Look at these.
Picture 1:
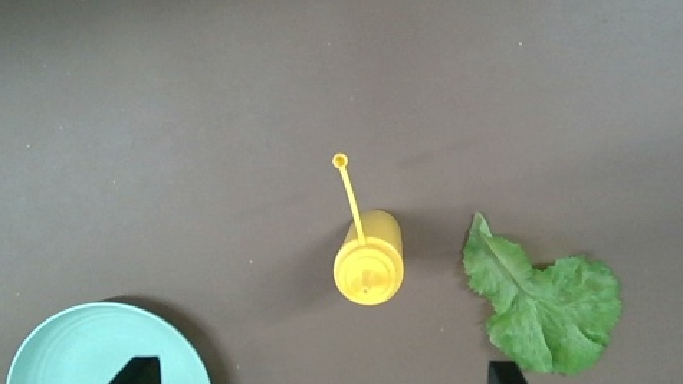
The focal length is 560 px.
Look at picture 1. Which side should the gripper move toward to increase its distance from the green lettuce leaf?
left
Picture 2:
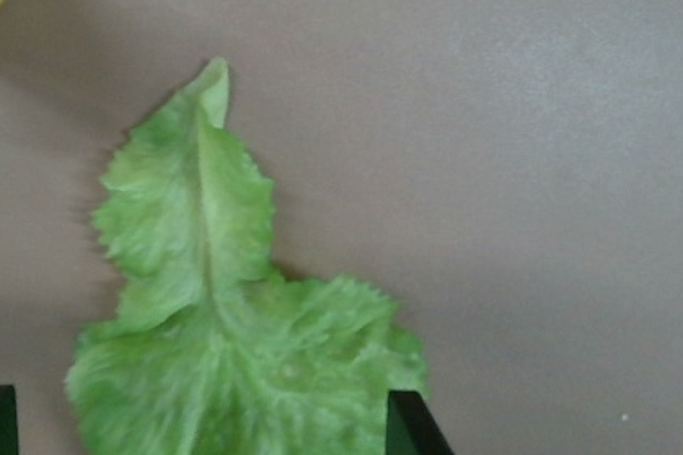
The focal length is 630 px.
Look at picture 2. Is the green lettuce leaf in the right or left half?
left
